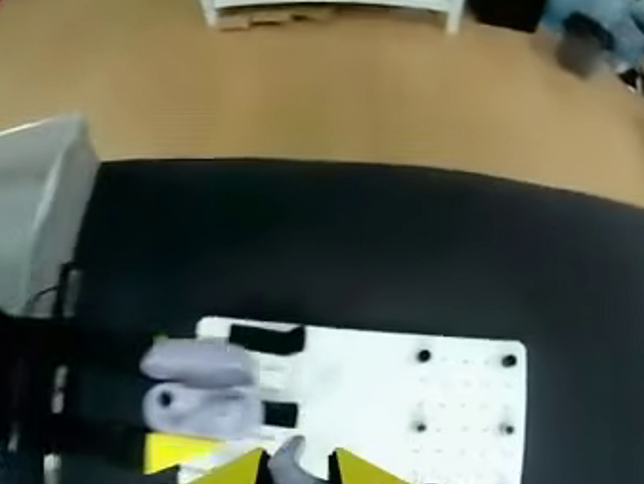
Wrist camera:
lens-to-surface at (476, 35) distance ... 168 cm
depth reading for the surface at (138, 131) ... 149 cm
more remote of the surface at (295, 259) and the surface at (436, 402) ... the surface at (295, 259)
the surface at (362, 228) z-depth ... 39 cm
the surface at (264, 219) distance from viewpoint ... 40 cm
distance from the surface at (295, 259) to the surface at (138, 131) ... 140 cm
